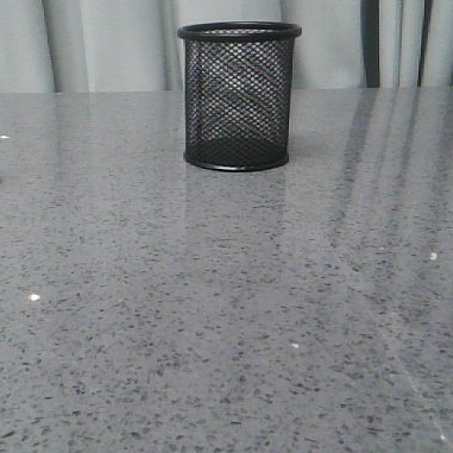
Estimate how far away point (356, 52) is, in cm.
72.3
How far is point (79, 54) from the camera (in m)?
0.728
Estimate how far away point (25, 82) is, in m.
0.698
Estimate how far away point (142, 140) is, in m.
0.731
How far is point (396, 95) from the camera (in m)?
0.721
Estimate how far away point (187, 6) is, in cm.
68.4
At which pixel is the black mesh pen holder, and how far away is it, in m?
(239, 98), 0.404 m
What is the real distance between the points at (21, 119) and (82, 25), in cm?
13.4
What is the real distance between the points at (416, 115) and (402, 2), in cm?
14.2
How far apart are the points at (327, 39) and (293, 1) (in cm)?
6.3
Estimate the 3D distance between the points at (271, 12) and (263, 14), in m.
0.013
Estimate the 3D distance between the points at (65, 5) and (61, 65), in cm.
7.2
